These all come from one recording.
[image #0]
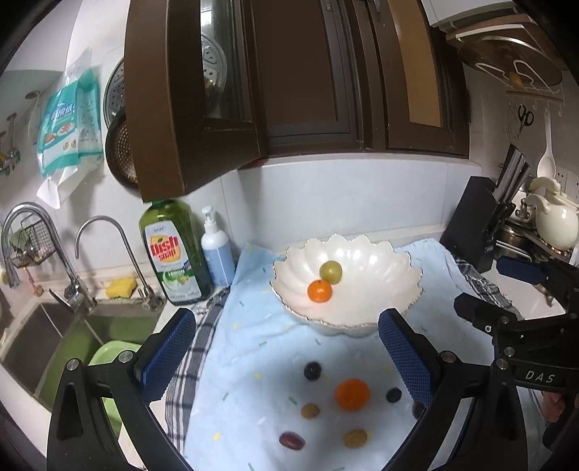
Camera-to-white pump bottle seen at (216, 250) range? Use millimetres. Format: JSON {"result_mm": 436}
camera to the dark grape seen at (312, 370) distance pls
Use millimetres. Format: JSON {"result_mm": 273}
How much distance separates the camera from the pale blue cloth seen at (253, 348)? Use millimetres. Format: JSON {"result_mm": 332}
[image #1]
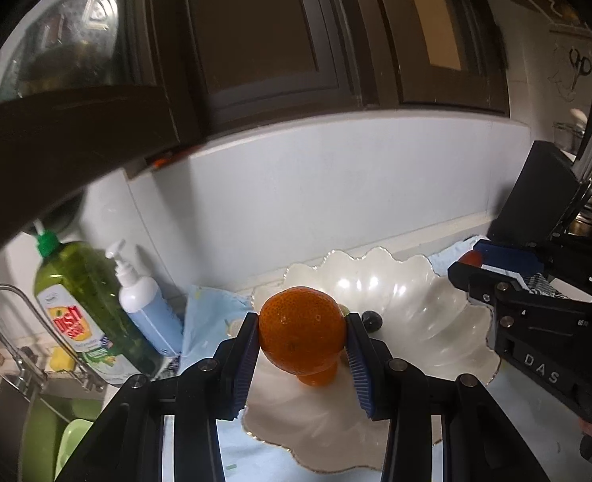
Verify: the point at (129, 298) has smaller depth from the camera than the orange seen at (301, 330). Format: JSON {"result": false}
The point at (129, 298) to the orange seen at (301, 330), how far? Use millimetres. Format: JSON {"result_mm": 258}
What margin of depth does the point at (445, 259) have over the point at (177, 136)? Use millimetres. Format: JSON {"result_mm": 133}
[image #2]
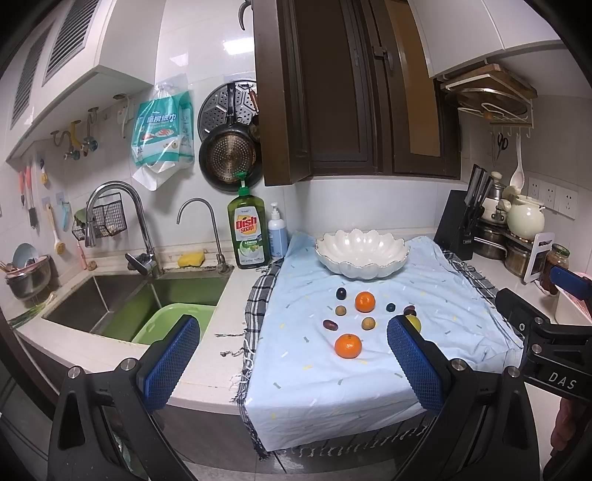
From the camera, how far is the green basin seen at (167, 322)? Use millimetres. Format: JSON {"result_mm": 689}
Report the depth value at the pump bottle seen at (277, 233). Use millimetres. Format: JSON {"result_mm": 711}
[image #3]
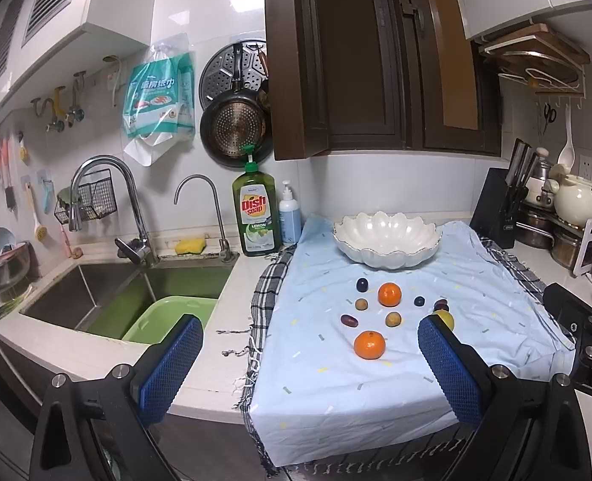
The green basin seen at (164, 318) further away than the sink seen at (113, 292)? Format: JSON {"result": true}
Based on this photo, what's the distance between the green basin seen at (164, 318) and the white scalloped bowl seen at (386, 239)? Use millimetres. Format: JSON {"result_mm": 715}
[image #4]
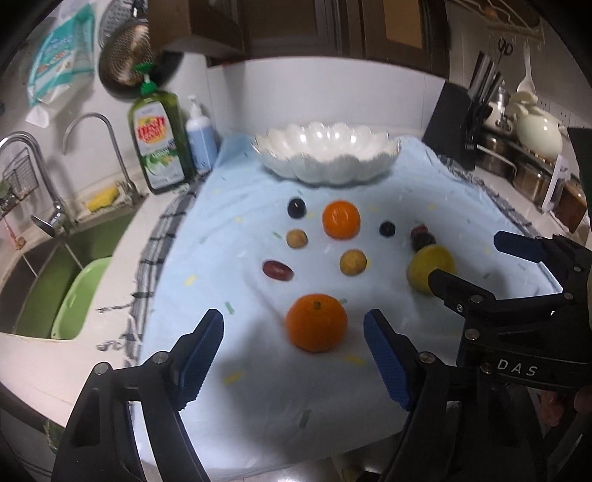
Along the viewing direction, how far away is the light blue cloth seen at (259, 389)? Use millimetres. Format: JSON {"result_mm": 142}
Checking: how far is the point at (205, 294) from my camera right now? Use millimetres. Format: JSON {"result_mm": 212}
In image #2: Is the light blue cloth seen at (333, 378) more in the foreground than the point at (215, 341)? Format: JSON {"result": true}
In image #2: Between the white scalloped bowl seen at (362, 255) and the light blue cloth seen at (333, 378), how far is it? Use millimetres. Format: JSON {"result_mm": 469}
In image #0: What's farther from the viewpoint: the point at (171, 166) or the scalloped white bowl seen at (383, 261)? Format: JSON {"result": "scalloped white bowl seen at (383, 261)"}
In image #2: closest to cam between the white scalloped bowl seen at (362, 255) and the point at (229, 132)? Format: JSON {"result": "point at (229, 132)"}
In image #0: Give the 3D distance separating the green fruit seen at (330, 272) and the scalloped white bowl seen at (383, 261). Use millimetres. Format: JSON {"result_mm": 126}
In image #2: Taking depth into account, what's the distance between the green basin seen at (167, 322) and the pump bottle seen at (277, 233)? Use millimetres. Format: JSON {"result_mm": 503}
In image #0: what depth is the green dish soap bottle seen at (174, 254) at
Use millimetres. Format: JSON {"result_mm": 385}
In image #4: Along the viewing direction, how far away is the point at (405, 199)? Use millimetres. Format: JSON {"result_mm": 325}
